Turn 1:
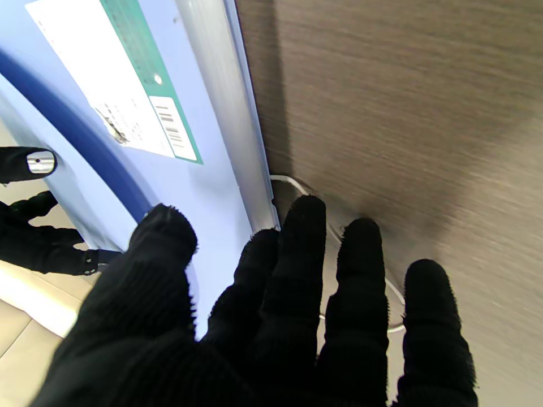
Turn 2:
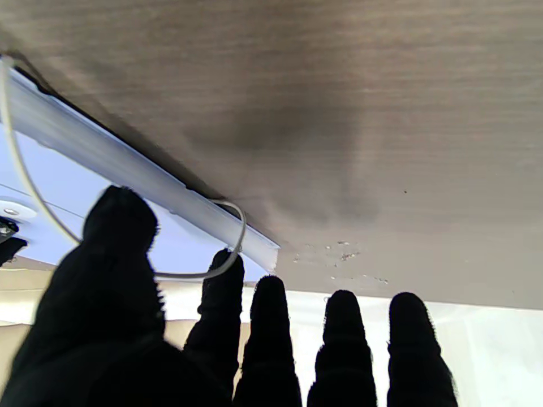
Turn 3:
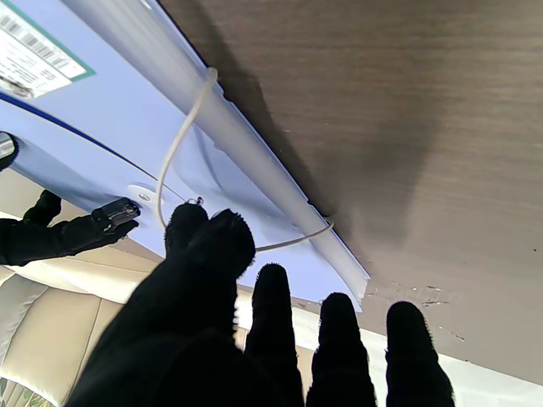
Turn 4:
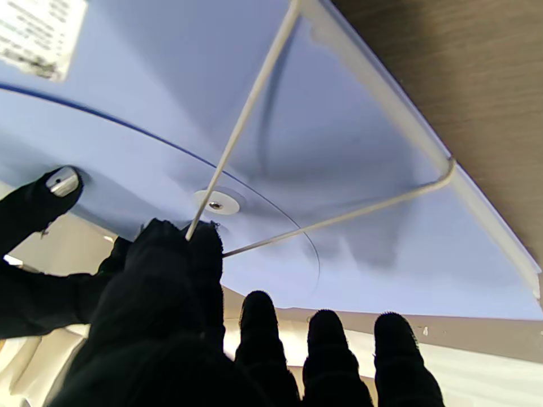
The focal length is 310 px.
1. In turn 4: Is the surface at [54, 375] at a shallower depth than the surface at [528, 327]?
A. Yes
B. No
B
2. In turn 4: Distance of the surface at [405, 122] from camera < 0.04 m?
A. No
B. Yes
A
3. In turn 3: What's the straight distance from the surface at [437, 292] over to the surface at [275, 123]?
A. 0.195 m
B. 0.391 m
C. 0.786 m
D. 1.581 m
A
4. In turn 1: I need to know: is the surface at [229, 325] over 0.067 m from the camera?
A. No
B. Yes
B
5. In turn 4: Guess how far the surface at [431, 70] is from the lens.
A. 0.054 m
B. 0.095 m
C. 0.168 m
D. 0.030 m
B
